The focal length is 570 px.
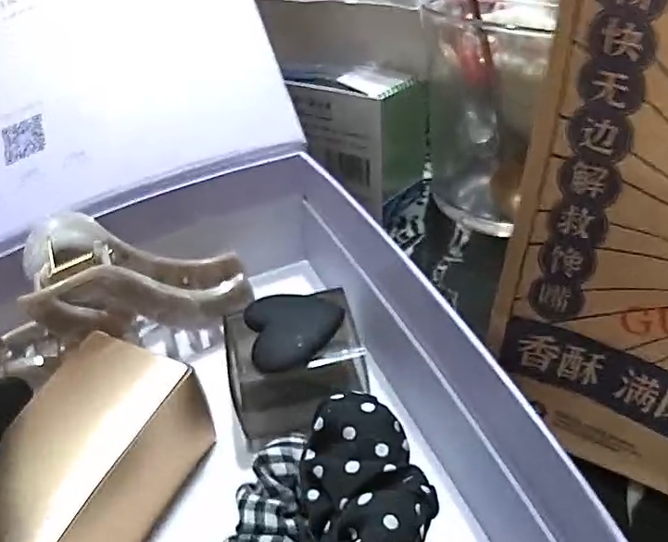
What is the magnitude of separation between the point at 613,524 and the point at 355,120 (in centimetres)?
20.9

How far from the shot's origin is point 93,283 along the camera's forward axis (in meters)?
0.187

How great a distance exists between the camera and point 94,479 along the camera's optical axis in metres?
0.134

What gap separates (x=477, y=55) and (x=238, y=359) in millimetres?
196

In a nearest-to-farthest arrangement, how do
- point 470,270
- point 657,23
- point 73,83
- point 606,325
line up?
1. point 657,23
2. point 606,325
3. point 73,83
4. point 470,270

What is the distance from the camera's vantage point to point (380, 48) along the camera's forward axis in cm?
26.4

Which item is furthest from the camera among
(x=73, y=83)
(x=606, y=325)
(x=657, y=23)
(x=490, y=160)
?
(x=490, y=160)

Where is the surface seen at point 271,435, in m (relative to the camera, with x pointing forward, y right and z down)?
(0.176, -0.020, 0.052)

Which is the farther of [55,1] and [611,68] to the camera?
[55,1]

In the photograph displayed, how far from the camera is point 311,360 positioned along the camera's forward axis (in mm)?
171

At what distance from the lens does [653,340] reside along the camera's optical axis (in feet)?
0.438

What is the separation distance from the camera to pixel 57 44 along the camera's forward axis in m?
0.225

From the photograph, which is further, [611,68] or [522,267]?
[522,267]

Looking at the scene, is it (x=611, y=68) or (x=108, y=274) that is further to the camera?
(x=108, y=274)

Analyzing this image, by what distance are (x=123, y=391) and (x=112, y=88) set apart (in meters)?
0.137

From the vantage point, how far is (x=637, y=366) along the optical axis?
14.0cm

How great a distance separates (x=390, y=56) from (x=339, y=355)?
0.162 metres

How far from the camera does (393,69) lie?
268 millimetres

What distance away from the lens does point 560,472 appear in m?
0.111

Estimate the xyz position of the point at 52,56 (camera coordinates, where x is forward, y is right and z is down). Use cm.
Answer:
(22.3, -12.4, -10.3)

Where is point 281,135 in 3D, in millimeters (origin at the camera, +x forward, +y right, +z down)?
(233, -22, -57)

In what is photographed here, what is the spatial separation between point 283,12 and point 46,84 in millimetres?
120
